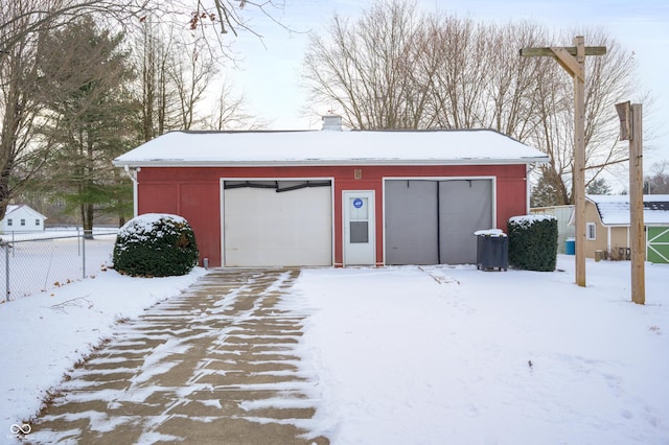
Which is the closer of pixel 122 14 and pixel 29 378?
pixel 29 378

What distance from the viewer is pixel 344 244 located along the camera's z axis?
37.3ft

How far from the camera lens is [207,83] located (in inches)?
945

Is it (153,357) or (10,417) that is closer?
(10,417)

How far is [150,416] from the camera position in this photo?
3225mm

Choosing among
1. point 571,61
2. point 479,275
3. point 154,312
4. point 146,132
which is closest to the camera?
point 154,312

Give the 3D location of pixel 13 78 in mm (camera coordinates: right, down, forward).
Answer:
(-6103, -2729, 8547)

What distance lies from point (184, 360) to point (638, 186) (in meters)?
6.88

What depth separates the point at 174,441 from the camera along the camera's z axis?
2873 mm

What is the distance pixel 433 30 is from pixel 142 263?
67.3ft

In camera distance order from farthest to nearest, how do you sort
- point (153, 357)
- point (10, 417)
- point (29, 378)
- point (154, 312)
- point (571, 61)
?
point (571, 61) → point (154, 312) → point (153, 357) → point (29, 378) → point (10, 417)

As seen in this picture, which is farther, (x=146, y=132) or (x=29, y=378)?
(x=146, y=132)

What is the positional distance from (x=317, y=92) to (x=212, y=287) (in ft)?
64.3

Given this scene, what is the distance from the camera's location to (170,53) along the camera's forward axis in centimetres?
2255

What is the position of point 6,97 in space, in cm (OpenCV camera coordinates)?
(-783, -299, 1076)

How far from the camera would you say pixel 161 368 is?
166 inches

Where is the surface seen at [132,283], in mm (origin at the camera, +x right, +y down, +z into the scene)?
(-3756, 1136, 8359)

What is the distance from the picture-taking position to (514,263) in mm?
10906

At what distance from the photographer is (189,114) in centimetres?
2427

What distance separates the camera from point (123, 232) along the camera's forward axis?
9.31 metres

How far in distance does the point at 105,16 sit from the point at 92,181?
683 inches

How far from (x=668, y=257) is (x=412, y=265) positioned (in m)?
14.2

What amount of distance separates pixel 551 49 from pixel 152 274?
8773 mm
